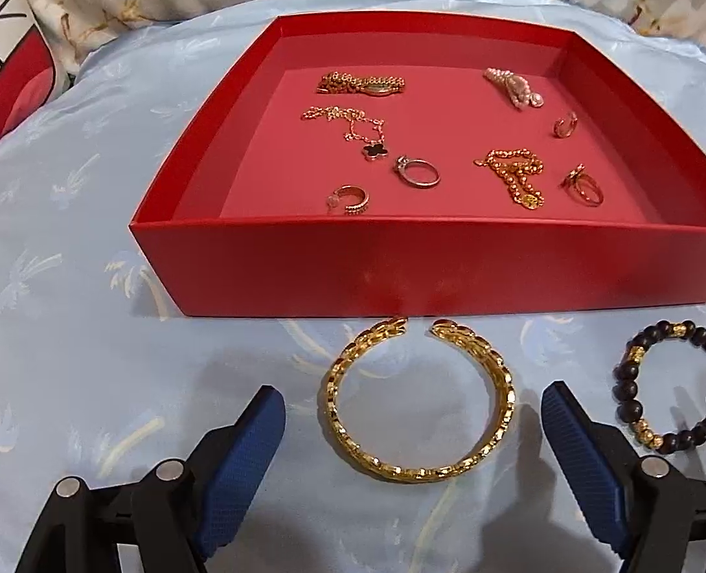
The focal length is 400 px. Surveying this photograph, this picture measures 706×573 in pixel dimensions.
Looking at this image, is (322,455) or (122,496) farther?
(322,455)

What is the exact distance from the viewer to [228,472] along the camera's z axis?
80 millimetres

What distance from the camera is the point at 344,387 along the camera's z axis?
0.128m

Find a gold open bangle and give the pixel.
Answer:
(418,410)

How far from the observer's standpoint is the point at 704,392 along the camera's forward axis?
4.31 inches

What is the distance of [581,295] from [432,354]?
60mm

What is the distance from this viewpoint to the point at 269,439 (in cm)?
10.5

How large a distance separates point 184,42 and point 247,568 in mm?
400

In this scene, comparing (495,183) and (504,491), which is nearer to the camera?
(504,491)

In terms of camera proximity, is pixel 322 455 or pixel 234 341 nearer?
pixel 322 455

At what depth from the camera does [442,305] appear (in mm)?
135

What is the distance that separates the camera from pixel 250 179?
19.7 centimetres

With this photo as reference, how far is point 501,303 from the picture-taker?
0.438 ft

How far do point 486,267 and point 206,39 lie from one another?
13.76 inches

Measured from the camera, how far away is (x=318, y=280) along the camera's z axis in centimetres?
12.6

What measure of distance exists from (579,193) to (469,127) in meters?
0.080

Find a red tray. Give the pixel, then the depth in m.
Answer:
(442, 264), 0.118 m

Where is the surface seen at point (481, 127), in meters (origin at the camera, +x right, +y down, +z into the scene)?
(0.077, -0.099, 0.224)

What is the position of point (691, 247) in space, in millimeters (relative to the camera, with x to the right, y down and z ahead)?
(120, -14, 104)
